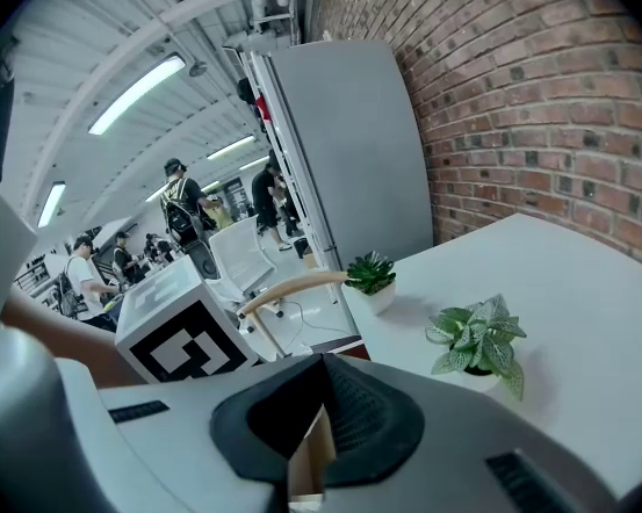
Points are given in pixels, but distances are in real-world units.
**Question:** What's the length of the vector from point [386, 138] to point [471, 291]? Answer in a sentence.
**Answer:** A straight line from point [386, 138] to point [471, 291] would be 655 mm long.

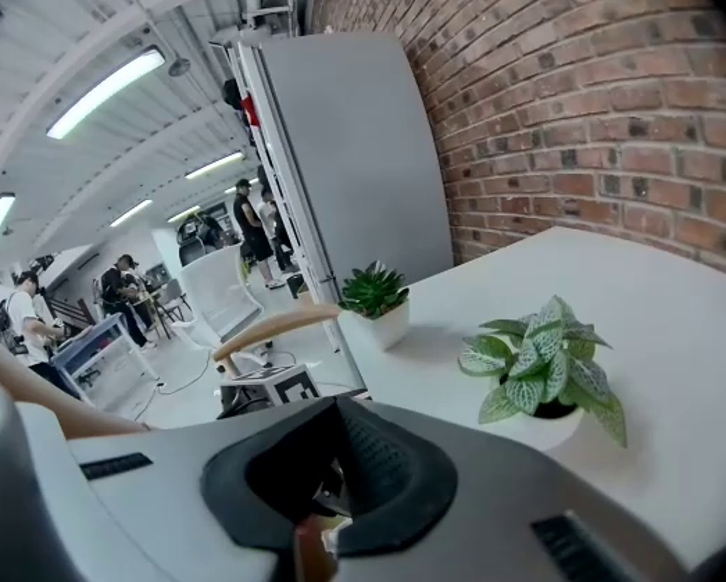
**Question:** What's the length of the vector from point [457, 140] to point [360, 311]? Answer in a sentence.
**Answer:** A straight line from point [457, 140] to point [360, 311] would be 788 mm long.

